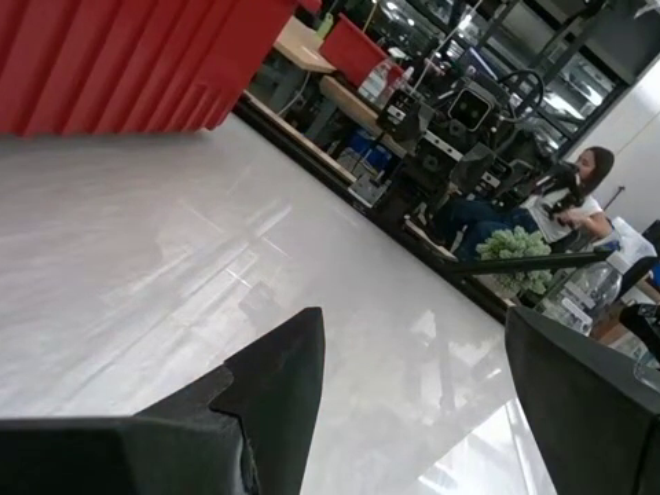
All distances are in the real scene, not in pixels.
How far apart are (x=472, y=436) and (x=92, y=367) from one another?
332 mm

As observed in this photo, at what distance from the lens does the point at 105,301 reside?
0.284 meters

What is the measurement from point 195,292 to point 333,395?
0.130m

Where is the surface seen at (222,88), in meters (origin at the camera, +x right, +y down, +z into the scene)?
(-0.128, -0.191, 0.550)

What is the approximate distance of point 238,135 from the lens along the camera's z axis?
724 millimetres

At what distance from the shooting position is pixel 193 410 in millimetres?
62

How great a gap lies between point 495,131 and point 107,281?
19.90 inches

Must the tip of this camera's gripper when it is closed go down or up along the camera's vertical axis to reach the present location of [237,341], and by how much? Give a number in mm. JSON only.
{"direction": "down", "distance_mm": 48}

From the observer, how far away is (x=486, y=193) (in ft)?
2.007

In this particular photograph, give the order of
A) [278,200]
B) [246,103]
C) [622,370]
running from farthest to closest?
[246,103], [278,200], [622,370]

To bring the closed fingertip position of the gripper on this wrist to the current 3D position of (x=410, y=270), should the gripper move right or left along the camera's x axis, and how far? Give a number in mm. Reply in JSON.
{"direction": "right", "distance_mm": 110}

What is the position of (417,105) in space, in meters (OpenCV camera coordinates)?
(0.117, -0.189, 0.585)

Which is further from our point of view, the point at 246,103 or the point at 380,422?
the point at 246,103

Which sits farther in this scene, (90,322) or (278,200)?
(278,200)

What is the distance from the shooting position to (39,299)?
258mm

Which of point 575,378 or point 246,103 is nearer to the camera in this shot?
point 575,378

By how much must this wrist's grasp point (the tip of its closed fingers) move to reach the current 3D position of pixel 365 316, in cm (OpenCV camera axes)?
(1.8, 5.5, 37.3)

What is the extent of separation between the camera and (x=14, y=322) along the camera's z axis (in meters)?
0.238

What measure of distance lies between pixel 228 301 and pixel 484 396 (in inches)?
12.73

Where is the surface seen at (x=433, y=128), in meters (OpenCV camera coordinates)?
(0.142, -0.161, 0.595)

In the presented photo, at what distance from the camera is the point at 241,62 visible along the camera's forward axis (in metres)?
0.540

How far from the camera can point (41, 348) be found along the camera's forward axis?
235 millimetres

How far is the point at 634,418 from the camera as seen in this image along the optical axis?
5.7cm

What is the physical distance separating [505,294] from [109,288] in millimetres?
686

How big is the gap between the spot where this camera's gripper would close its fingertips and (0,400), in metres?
0.195

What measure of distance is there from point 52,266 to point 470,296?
2.166ft

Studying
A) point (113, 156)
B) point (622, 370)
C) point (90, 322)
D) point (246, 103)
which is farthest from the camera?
point (246, 103)
